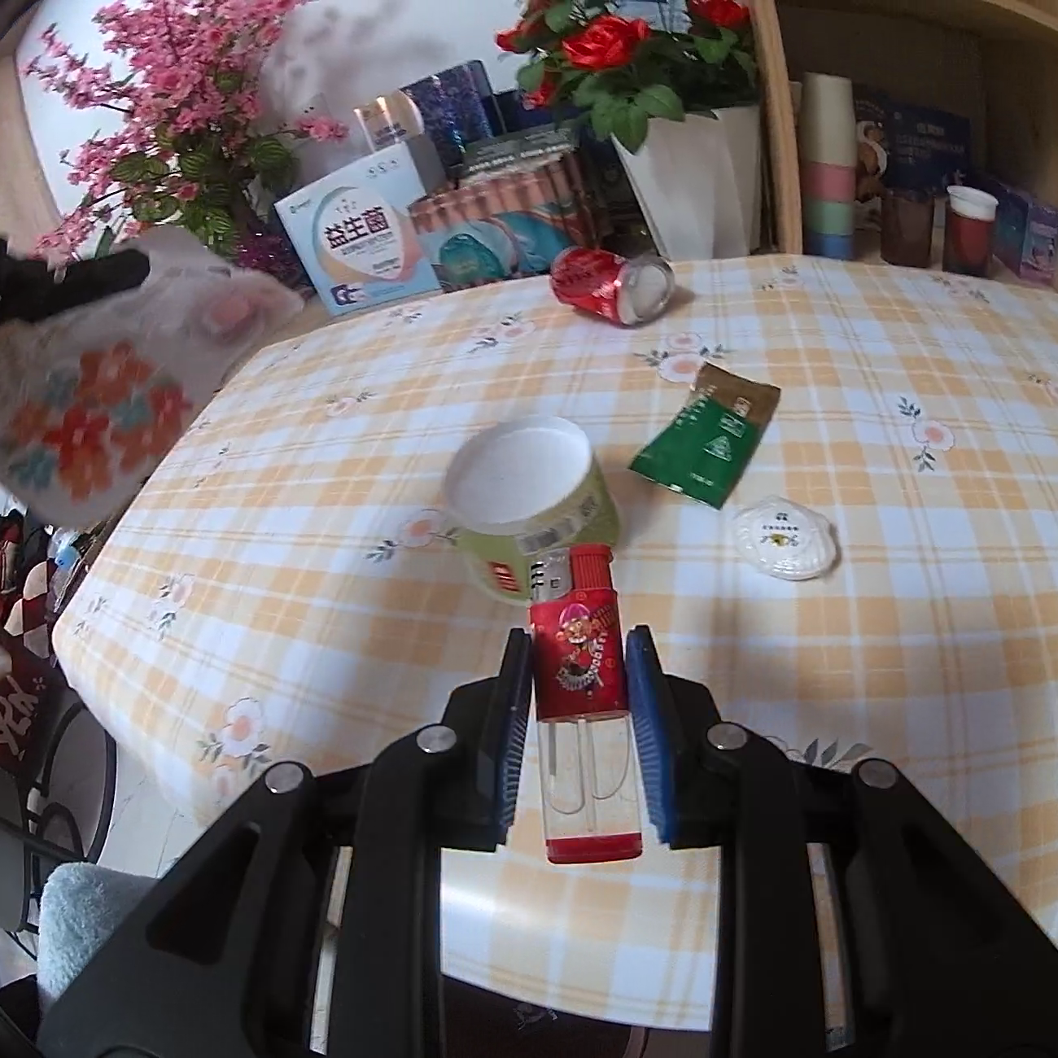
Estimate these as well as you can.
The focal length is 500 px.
1. I need the paper cup at (523, 496) at the yellow-checked cloth at (985, 488). Do I move it left or right in the picture?
right
2. Which side of the image should the green sachet at (709, 430) move toward to become horizontally centred?
left
3. Is the crushed red can at (614, 284) at a smaller or larger distance from the camera than the red lighter at (582, 701)? Say closer or farther.
farther
4. Which horizontal direction in the frame leads the yellow-checked cloth at (985, 488) to the crushed red can at (614, 284)?
left
5. What depth direction, closer to the camera or farther from it, takes the crushed red can at (614, 284) to the yellow-checked cloth at (985, 488)?
closer
